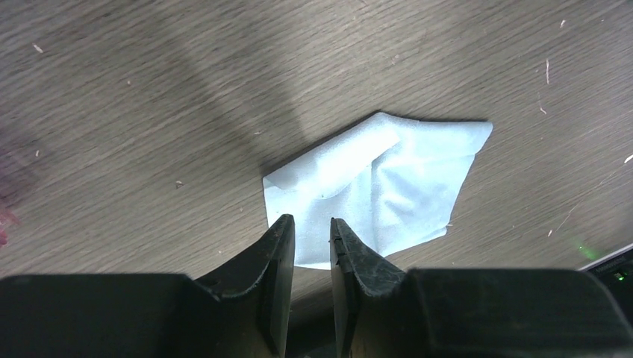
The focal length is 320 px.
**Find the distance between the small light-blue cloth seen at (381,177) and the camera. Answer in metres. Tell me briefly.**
Estimated at 0.182 m.

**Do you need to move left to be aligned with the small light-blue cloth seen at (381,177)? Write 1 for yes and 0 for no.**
0

